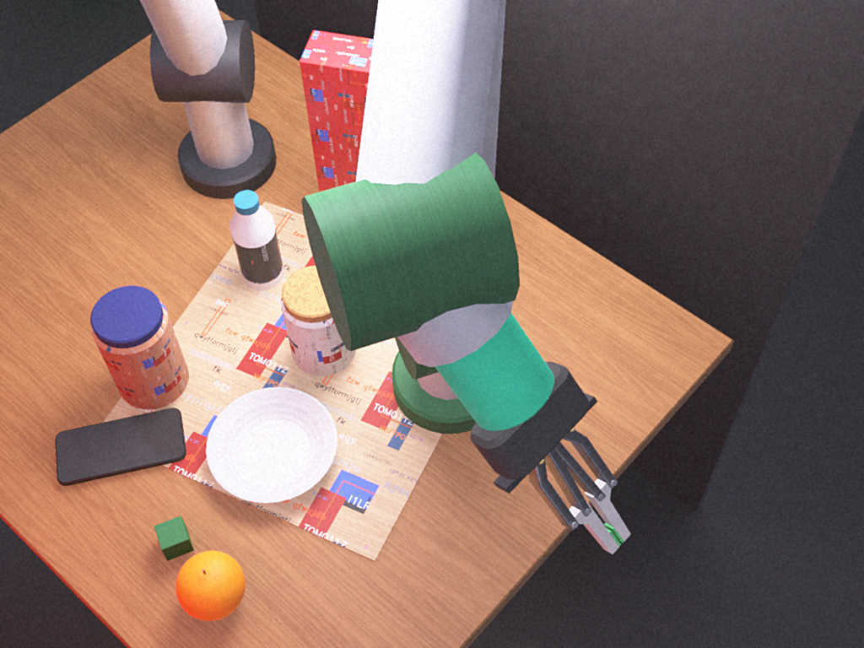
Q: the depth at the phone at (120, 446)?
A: 1.33 m
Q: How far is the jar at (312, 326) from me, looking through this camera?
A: 1.30 m
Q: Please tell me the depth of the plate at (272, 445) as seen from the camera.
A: 1.34 m
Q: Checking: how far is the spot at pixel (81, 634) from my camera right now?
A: 1.90 m
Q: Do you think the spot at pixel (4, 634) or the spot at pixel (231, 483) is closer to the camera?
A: The spot at pixel (231, 483)
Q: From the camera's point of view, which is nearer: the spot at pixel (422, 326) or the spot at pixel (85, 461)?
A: The spot at pixel (422, 326)
